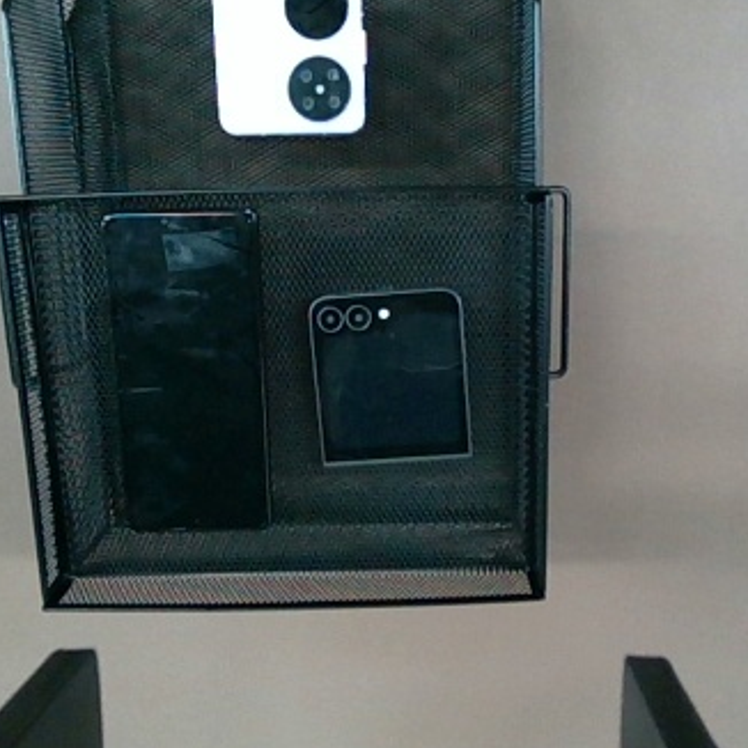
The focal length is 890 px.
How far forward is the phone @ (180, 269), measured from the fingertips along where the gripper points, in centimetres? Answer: 26.1 cm
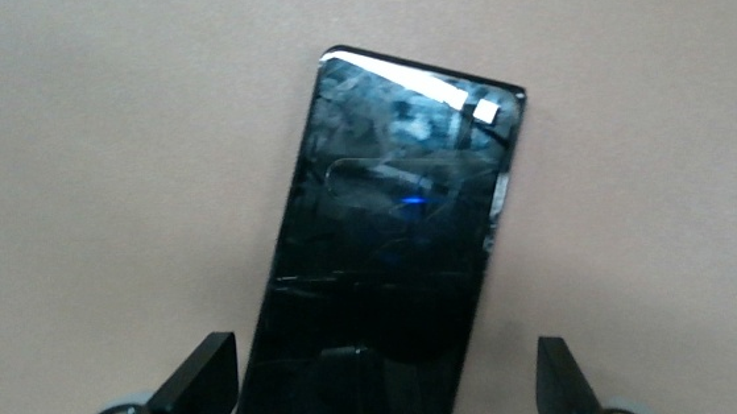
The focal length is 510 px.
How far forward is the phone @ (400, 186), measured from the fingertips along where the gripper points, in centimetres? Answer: 1.4 cm
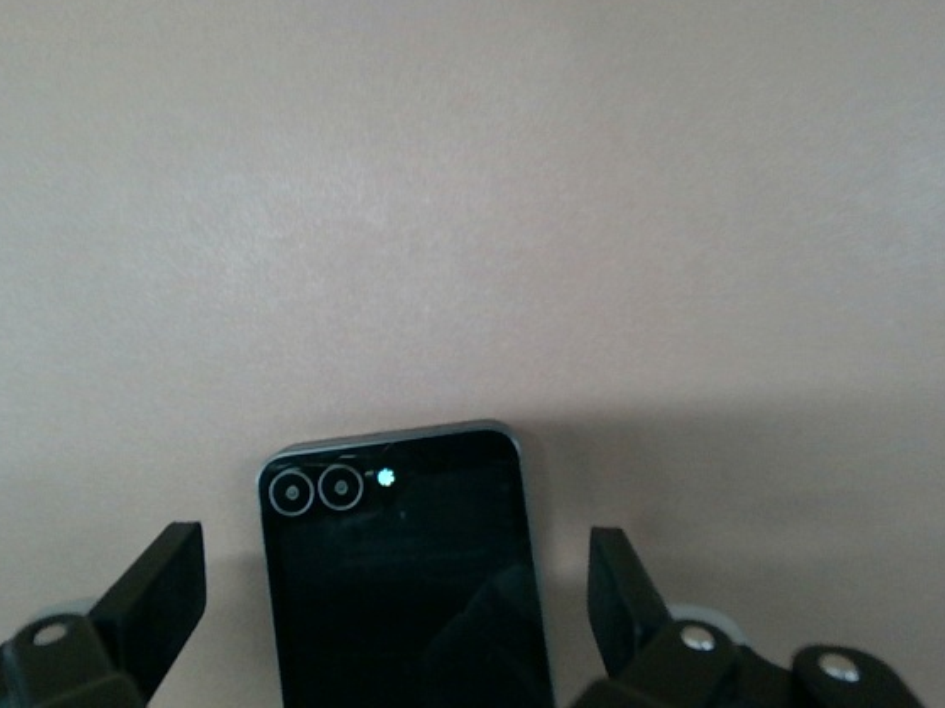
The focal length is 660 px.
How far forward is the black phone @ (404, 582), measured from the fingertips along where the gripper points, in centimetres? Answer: 1.2 cm
